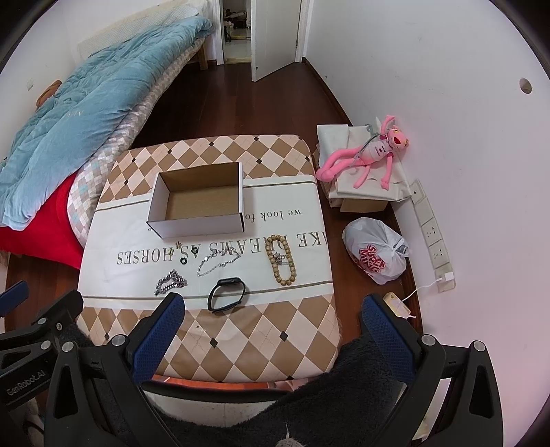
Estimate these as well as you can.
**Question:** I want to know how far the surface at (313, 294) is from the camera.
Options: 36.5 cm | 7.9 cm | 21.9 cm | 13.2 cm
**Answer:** 36.5 cm

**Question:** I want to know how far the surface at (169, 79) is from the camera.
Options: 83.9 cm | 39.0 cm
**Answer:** 83.9 cm

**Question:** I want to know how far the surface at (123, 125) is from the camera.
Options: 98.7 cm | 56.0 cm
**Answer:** 56.0 cm

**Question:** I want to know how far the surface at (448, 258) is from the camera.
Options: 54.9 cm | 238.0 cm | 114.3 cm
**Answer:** 54.9 cm

